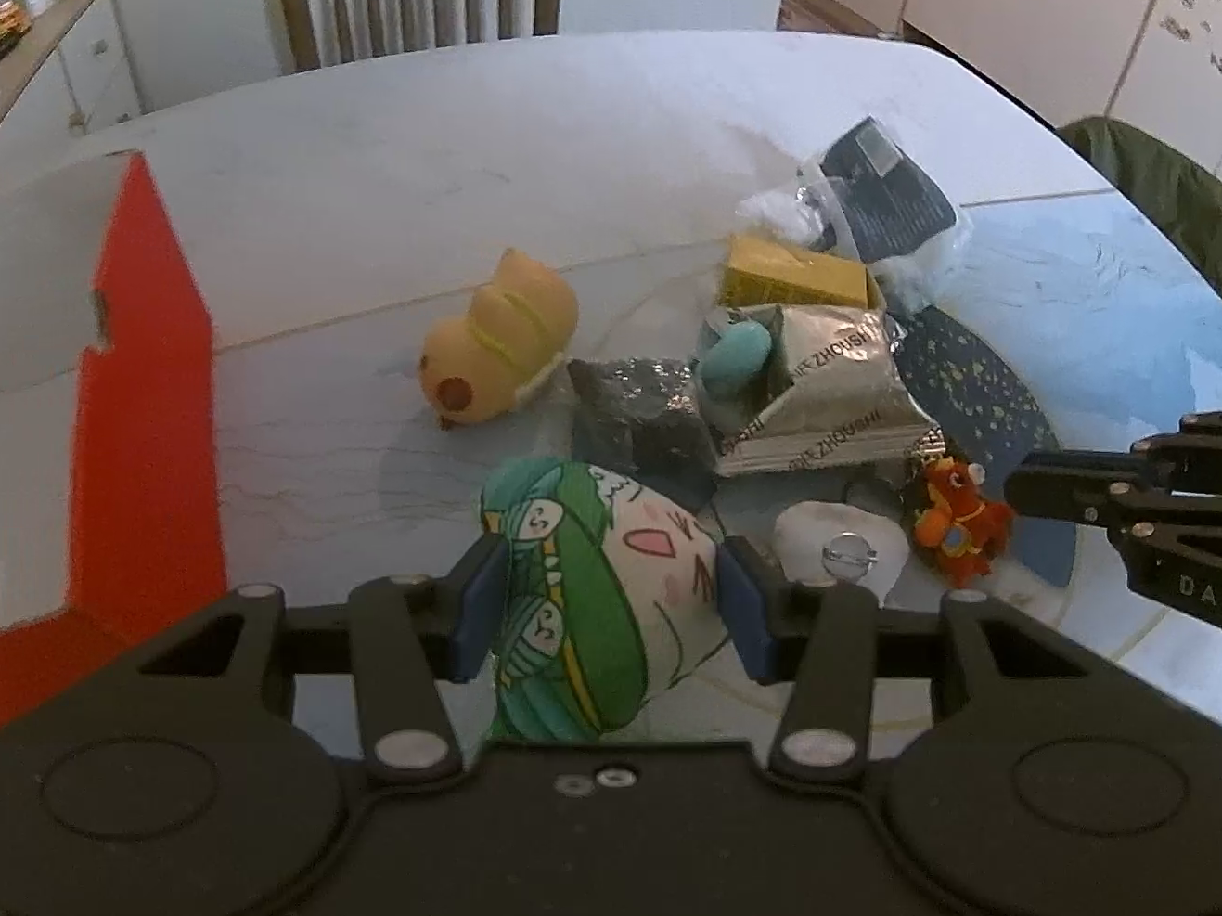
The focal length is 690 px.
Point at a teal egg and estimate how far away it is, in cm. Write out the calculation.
Pixel: (738, 356)
Edges: (707, 392), (764, 327)
Size in the image = √((764 − 707)² + (392 − 327)²) = 86 px
Real size ≈ 3.6 cm
Depth = focal length × real size / size in the image = 690 × 3.6 / 86 = 28.9 cm
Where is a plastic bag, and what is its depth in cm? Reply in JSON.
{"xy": [862, 201], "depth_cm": 35.6}
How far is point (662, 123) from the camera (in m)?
0.448
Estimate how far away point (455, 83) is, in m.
0.457
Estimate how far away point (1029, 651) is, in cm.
7.5
